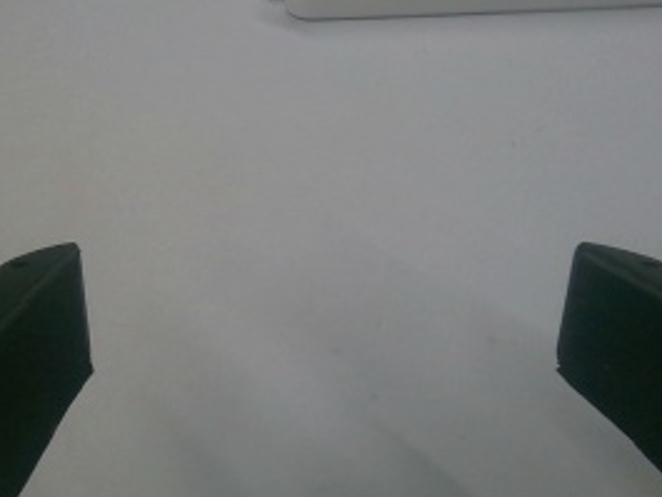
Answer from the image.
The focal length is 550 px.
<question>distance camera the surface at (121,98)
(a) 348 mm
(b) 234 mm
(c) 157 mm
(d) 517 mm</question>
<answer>(b) 234 mm</answer>
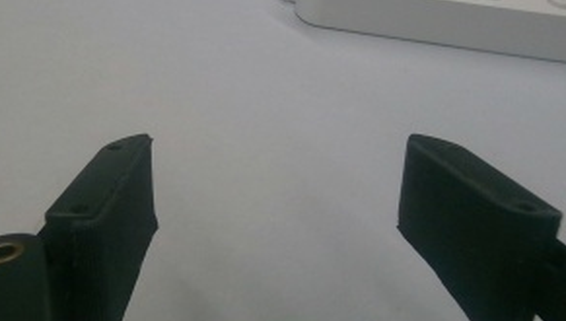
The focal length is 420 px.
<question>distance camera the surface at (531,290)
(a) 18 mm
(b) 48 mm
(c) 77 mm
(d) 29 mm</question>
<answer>(c) 77 mm</answer>
